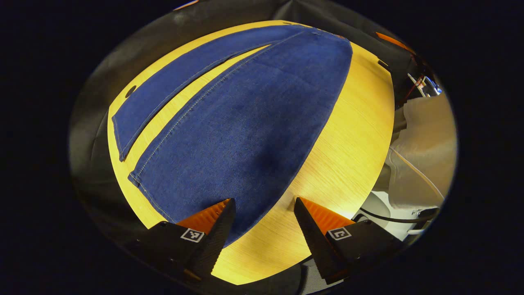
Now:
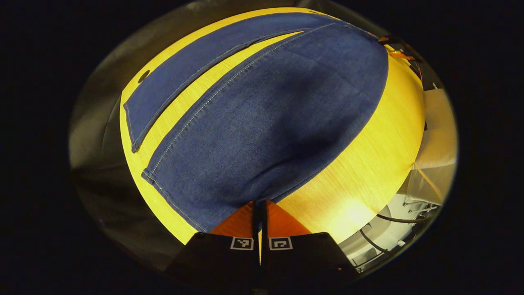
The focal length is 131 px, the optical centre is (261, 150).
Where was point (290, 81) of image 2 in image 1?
[258, 88]
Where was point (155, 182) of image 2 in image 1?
[140, 185]
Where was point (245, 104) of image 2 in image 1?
[221, 109]
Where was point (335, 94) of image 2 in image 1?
[297, 94]
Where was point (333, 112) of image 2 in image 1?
[296, 108]
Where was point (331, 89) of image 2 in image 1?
[293, 90]
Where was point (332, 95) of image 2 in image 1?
[295, 95]
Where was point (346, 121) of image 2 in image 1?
[310, 114]
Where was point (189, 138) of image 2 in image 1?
[173, 141]
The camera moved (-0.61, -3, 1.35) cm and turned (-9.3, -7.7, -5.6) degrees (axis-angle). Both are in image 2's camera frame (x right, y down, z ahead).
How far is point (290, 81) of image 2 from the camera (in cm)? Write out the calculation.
In image 1: (258, 88)
Lens distortion: too large to triangulate
Depth ~ 12.5 cm
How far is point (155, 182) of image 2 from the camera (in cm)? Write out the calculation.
In image 1: (140, 185)
Lens distortion: too large to triangulate
Depth ~ 13.8 cm
